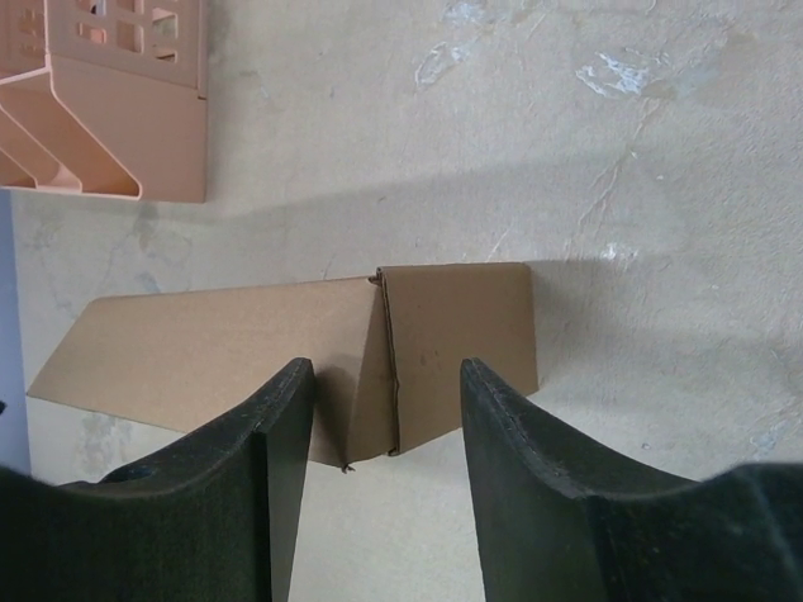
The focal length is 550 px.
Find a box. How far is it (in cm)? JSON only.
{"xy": [164, 358], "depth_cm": 20.3}
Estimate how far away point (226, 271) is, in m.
0.344
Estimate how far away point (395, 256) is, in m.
0.259
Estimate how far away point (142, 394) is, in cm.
20.1
